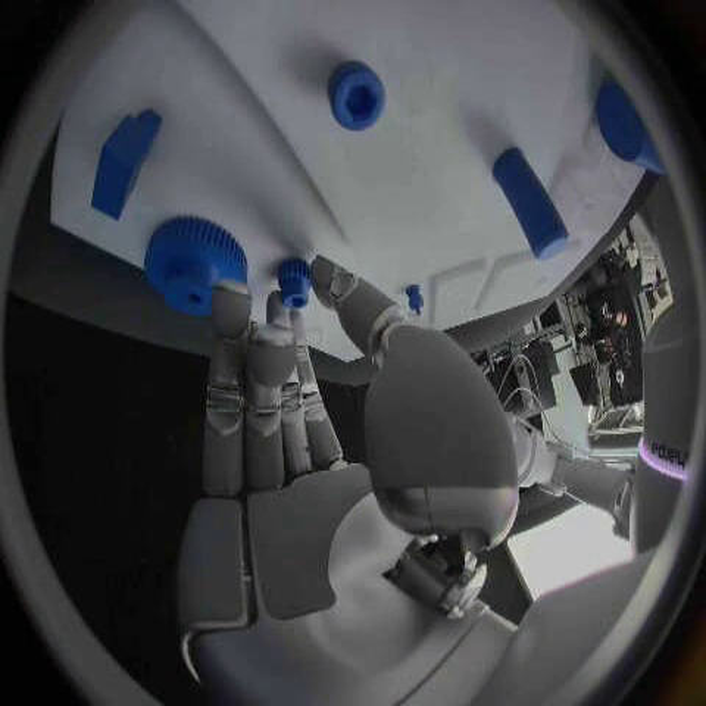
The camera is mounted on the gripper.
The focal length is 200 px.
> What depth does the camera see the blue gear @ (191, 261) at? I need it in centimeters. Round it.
8 cm
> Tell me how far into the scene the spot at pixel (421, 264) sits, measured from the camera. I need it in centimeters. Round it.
14 cm
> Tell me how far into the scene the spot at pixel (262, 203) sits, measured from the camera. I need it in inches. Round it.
3 in
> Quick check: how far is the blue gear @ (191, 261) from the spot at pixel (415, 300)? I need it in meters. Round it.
0.16 m
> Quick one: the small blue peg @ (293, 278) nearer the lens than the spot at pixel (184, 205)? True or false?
false
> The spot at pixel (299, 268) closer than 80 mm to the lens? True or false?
false
